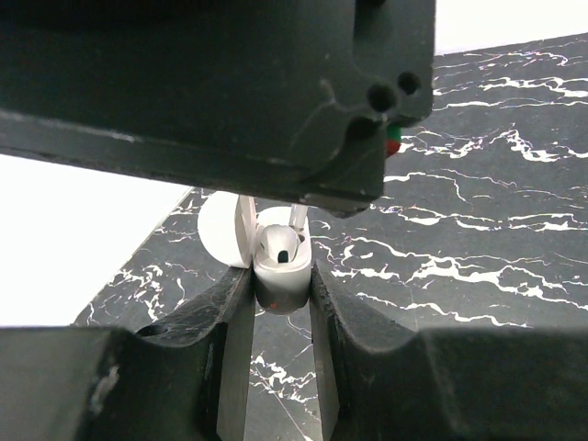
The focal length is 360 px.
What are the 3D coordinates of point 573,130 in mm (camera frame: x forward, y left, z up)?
(344, -277, 89)

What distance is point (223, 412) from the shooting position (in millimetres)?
76

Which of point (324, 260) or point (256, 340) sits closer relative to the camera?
point (256, 340)

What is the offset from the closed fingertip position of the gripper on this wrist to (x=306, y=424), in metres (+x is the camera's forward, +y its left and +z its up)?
(0.104, -0.015, -0.124)

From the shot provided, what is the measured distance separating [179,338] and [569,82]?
1.644 ft

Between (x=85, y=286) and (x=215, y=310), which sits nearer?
(x=215, y=310)

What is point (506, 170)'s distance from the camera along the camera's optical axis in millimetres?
343

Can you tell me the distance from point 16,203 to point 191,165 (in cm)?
49.3

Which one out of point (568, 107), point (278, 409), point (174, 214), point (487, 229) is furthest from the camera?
point (174, 214)

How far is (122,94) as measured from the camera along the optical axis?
0.108ft

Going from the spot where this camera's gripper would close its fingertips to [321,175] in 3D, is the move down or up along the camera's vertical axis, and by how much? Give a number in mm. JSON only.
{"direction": "up", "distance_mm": 24}

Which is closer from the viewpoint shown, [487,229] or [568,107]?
[487,229]

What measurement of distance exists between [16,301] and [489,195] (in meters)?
0.539

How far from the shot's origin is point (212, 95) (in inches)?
1.37

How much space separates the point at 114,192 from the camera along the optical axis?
1.683ft

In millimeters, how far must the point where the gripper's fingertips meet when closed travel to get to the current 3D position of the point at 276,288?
30

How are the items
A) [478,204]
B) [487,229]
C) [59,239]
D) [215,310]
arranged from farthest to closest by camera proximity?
[59,239] > [478,204] > [487,229] > [215,310]

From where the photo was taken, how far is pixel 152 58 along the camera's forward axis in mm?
34

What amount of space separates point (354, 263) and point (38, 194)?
39.2 cm

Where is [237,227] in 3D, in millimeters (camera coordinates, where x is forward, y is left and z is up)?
(118, 16, -1)

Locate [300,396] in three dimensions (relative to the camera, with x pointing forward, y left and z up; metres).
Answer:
(0.269, -0.010, -0.130)

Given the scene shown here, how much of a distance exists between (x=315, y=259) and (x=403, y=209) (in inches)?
4.01

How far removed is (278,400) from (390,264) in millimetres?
147

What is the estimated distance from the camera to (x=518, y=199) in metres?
0.314

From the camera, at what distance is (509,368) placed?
0.031 metres

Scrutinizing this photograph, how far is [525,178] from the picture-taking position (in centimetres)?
32.8

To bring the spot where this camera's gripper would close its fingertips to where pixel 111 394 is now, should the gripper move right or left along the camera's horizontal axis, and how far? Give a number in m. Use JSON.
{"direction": "left", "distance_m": 0.016}
